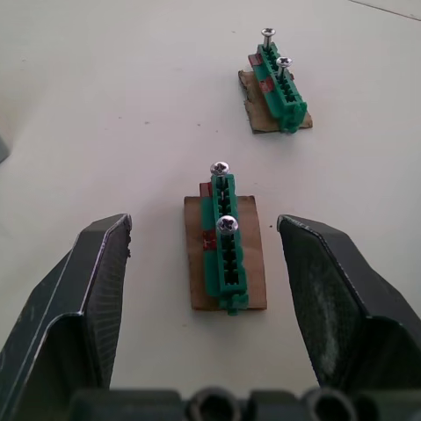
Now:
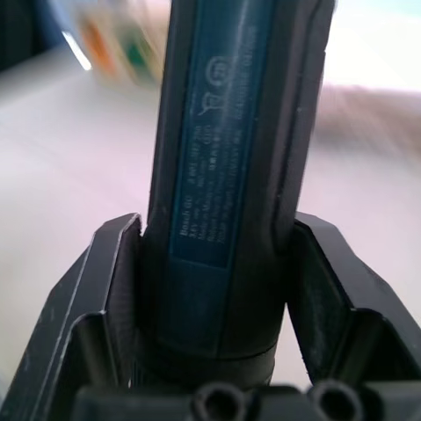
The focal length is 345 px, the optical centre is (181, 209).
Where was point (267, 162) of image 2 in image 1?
moved
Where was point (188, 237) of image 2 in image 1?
moved
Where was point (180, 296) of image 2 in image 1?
moved
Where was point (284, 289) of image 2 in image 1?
on the gripper
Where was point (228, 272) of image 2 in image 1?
moved
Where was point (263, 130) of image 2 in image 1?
moved
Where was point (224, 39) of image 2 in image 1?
moved
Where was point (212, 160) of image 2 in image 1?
moved
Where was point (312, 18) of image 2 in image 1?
moved
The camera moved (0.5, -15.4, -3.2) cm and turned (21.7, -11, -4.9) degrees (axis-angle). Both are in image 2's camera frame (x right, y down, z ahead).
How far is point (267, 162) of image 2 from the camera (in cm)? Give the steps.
Match in image 1: it moved, so can't triangulate
Depth ≈ 6.7 cm
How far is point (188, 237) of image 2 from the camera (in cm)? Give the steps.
Match in image 1: it moved, so can't triangulate
Depth ≈ 7.3 cm
